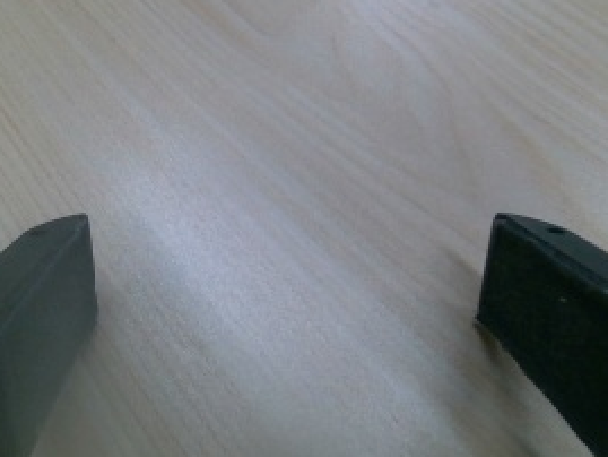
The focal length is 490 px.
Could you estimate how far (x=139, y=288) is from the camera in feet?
0.343

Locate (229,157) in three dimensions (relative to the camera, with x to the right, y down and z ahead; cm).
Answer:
(-1.9, -1.8, 12.2)

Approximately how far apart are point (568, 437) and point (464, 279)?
3.5 centimetres

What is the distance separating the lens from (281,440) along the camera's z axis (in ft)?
0.310

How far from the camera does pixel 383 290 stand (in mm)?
110

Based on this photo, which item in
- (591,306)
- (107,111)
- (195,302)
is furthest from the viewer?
(107,111)

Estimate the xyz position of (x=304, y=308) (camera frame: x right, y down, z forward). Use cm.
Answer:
(0.0, 1.7, 10.6)

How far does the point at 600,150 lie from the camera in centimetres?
13.3

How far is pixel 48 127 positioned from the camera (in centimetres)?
12.1

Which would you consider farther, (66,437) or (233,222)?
(233,222)

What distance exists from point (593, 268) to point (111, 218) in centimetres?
9.4

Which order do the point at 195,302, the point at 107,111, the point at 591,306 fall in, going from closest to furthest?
the point at 591,306
the point at 195,302
the point at 107,111

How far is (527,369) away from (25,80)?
0.137m

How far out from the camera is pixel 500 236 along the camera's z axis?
0.089m

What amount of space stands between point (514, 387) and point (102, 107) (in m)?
0.117

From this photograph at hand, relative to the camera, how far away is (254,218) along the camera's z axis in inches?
4.52

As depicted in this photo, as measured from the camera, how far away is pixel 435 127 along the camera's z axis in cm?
13.2

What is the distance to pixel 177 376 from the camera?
0.097m

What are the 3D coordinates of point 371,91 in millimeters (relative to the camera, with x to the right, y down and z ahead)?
(18, -37, 135)

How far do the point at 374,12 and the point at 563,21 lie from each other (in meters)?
0.056

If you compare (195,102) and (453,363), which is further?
(195,102)
